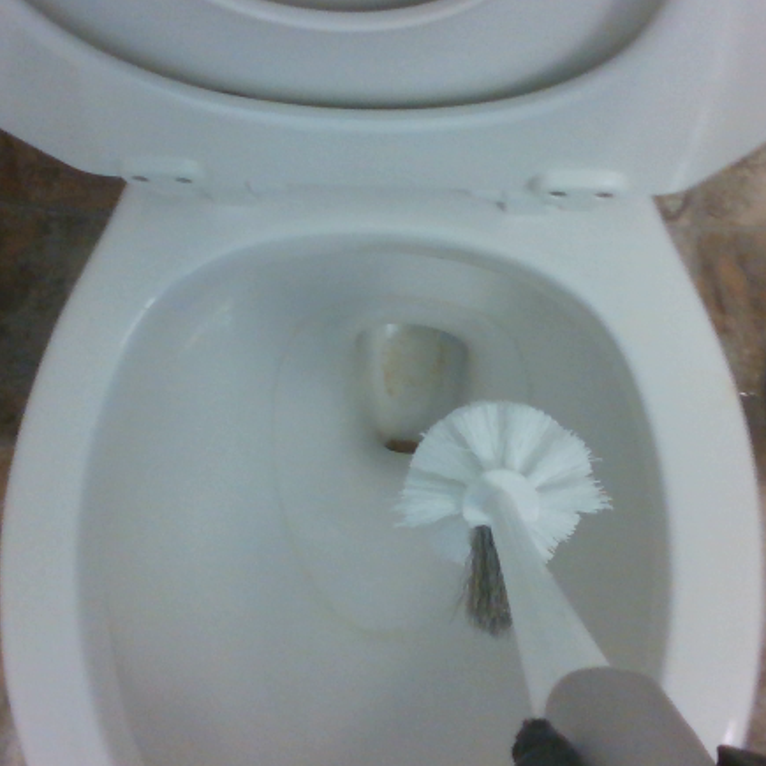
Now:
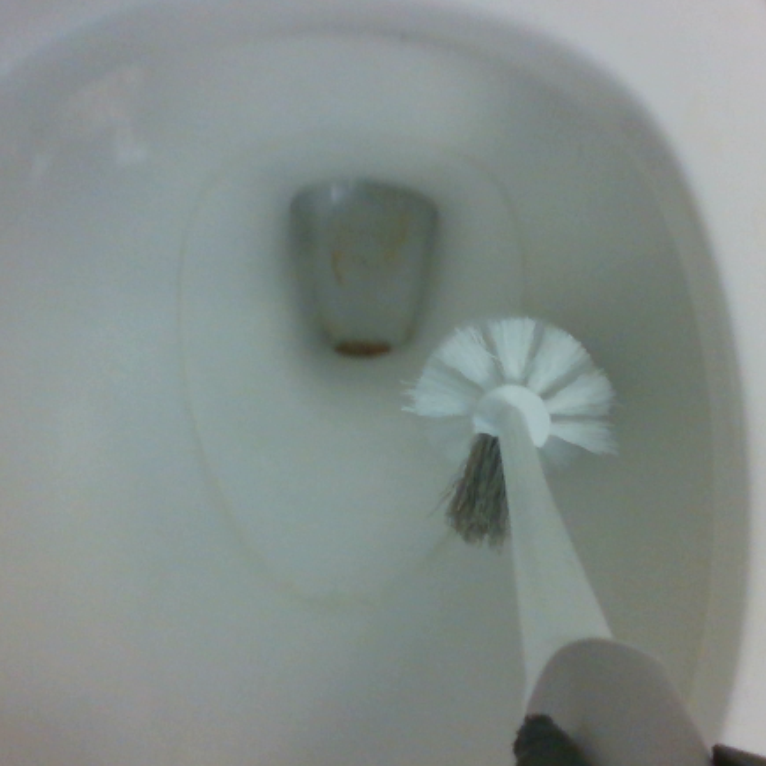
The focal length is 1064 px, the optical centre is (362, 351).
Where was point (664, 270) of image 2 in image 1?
[611, 415]
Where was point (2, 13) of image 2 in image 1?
[188, 234]
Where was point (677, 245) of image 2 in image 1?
[618, 401]
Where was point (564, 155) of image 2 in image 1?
[552, 328]
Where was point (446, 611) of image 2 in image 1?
[459, 650]
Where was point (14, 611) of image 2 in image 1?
[155, 628]
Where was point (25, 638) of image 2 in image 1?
[161, 648]
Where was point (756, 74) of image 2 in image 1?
[667, 297]
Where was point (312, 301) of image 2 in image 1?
[369, 410]
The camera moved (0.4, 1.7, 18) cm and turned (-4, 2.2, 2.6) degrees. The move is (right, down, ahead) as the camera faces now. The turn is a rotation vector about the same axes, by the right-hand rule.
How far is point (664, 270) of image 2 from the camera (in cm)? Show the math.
Same point in image 1: (611, 415)
Lens distortion: small
With the camera's turn undone = (611, 415) rotated by (4, -2.2, -2.6) degrees = (569, 330)
Disparity in x = 569 − 664 = -95 px
Pixels from centre = 569 − 362 = 207 px
Depth = (focal length × move right − pixels from centre × move ahead) ÷ disparity = (1064 × 0.4 − 207 × 18) ÷ (-95) = (425.6 − 3726) ÷ (-95) = -3300.4 ÷ (-95) = 34.7 cm
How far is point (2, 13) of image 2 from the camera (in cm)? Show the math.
Same point in image 1: (188, 234)
Lens distortion: small
With the camera's turn undone = (188, 234) rotated by (4, -2.2, -2.6) degrees = (137, 166)
Disparity in y = 166 − 13 = 153 px
Pixels from centre = 166 − 351 = -185 px
Depth = (focal length × move down − pixels from centre × move ahead) ÷ disparity = (1064 × 1.7 − (-185) × 18) ÷ 153 = (1808.8 − (-3330)) ÷ 153 = 5138.8 ÷ 153 = 33.6 cm
